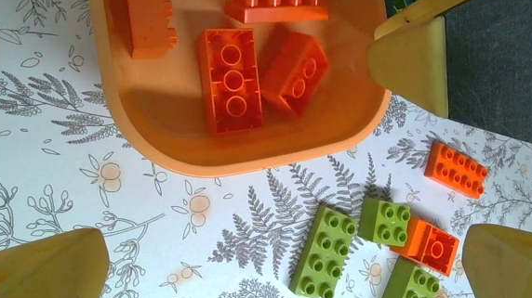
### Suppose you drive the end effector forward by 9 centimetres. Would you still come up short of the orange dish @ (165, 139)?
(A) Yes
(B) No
(A)

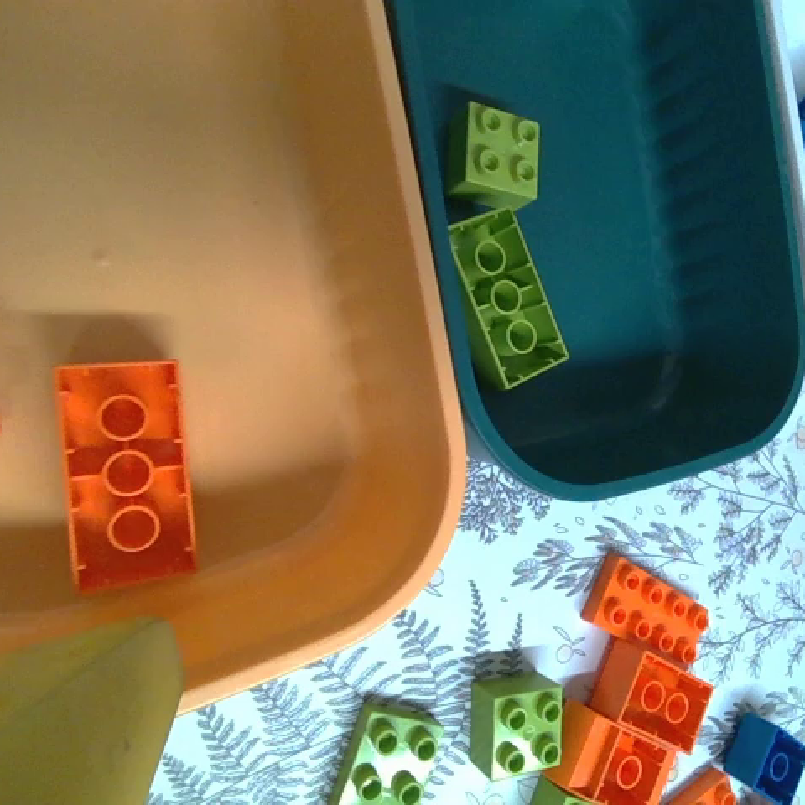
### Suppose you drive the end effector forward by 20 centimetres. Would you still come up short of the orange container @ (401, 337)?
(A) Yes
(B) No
(B)

